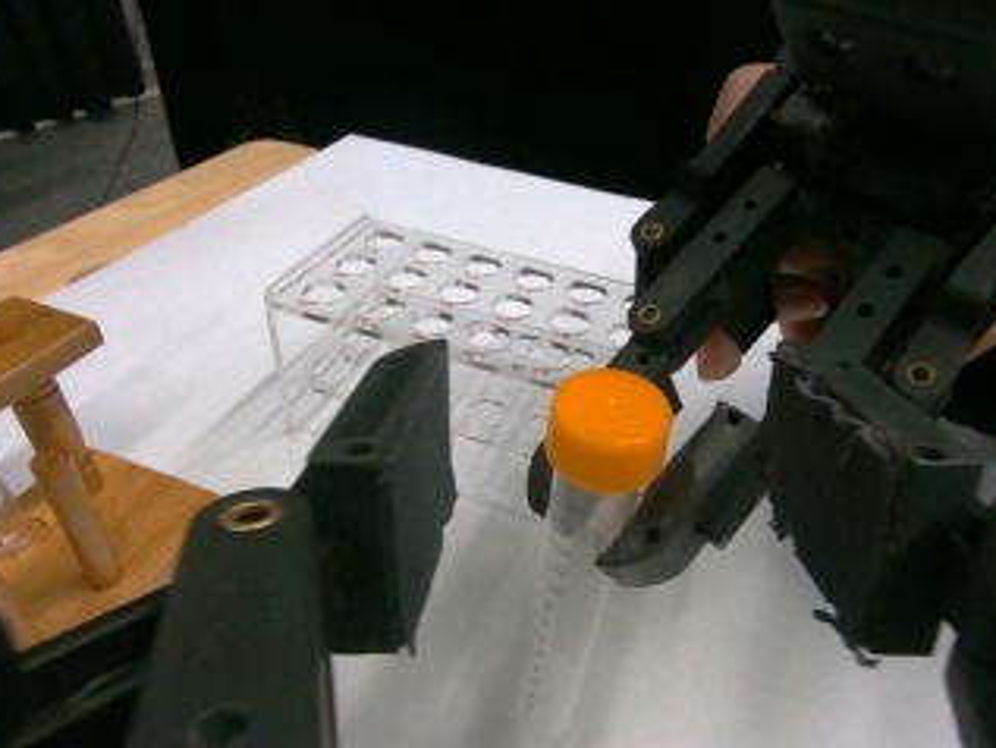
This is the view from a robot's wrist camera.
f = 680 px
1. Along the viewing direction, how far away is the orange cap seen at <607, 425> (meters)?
0.11 m
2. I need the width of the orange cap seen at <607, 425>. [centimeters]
2 cm
